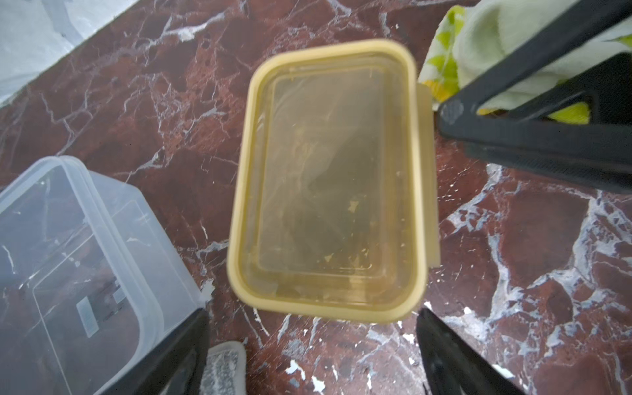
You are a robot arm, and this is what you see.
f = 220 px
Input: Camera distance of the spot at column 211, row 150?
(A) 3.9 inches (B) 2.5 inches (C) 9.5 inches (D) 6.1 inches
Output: C
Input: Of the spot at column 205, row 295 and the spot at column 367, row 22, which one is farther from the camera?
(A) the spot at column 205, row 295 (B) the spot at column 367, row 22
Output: B
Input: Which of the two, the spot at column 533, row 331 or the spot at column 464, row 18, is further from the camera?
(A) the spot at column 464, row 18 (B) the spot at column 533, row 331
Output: A
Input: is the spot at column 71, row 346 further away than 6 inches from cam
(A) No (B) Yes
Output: B
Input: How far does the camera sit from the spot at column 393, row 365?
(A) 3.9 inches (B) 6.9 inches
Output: B
